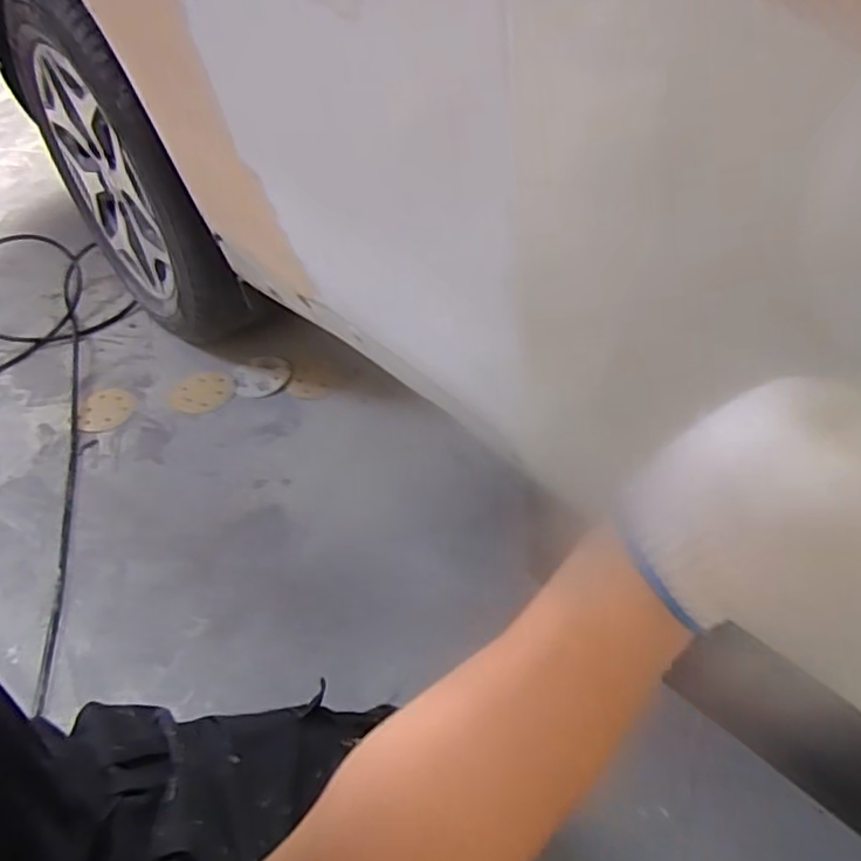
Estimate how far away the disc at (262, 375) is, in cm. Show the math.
Edge pixels: (233, 377), (291, 377)
True span ≈ 12.0 cm
Span in pixels = 291 − 233 = 58 px
Focal length ≈ 700 px
Distance = focal length × true span ÷ span in pixels = 700 × 12.0 ÷ 58 = 144.8 cm
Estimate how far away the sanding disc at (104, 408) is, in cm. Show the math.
Edge pixels: (79, 409), (135, 409)
True span ≈ 11.2 cm
Span in pixels = 135 − 79 = 56 px
Distance = focal length × true span ÷ span in pixels = 700 × 11.2 ÷ 56 = 140.0 cm
